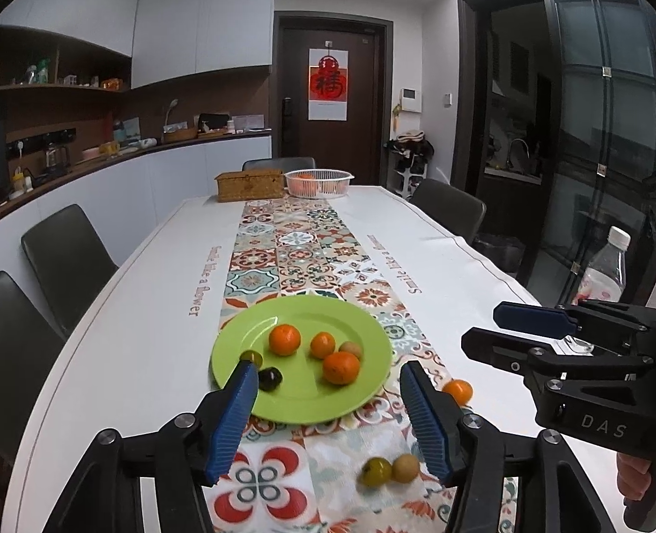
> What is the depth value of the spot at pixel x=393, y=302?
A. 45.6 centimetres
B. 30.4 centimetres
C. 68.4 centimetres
A. 45.6 centimetres
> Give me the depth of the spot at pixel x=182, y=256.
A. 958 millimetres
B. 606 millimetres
B. 606 millimetres
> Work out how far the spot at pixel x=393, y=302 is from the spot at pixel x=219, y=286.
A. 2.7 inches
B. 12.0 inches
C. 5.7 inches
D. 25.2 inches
B. 12.0 inches
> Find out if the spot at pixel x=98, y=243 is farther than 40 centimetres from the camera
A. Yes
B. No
A. Yes
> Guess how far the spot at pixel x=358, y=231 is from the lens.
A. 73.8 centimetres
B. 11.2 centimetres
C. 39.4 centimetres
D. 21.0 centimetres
A. 73.8 centimetres
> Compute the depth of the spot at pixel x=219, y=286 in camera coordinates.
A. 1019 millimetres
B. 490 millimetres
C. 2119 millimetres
B. 490 millimetres
